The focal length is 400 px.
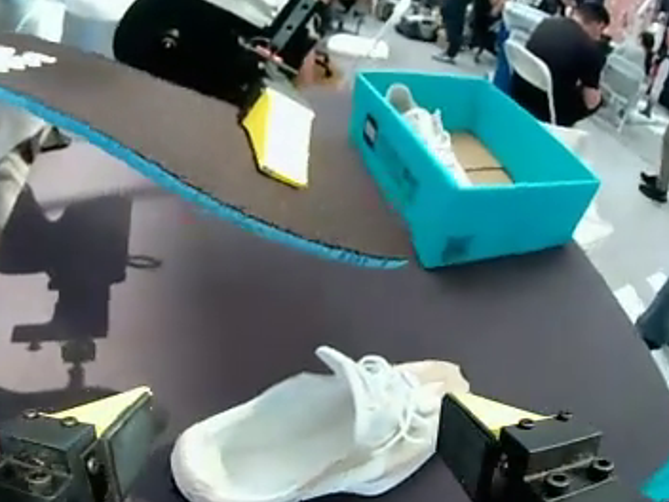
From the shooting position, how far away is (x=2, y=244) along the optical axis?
18.65 inches

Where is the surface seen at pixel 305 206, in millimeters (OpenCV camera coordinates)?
(-11, -17, 150)

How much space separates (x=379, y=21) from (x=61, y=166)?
15.072ft

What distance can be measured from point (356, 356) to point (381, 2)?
508.4 centimetres

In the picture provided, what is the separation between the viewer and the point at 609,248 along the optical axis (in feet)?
6.47

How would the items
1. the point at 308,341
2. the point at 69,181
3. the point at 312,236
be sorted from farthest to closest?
the point at 69,181
the point at 308,341
the point at 312,236

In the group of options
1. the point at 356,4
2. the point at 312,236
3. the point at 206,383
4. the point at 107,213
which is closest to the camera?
the point at 312,236

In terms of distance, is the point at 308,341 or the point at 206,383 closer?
the point at 206,383

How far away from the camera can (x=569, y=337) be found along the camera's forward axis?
48.8 centimetres

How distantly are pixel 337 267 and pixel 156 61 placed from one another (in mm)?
375

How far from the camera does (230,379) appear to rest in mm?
399

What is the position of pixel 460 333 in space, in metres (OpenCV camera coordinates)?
(0.159, 0.102, 0.476)

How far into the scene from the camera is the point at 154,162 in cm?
10.5

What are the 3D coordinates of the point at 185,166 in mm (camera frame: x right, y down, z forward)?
(-45, -26, 114)

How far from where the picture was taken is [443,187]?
47.0 centimetres

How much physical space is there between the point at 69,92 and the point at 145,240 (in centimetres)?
46.2

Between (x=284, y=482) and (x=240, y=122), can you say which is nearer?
(x=240, y=122)

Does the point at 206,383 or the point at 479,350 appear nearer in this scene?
the point at 206,383

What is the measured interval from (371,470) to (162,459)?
199mm

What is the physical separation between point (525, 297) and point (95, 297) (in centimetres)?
58.4

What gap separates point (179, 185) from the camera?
0.11 metres

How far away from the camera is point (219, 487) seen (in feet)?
0.79

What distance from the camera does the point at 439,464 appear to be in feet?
1.18
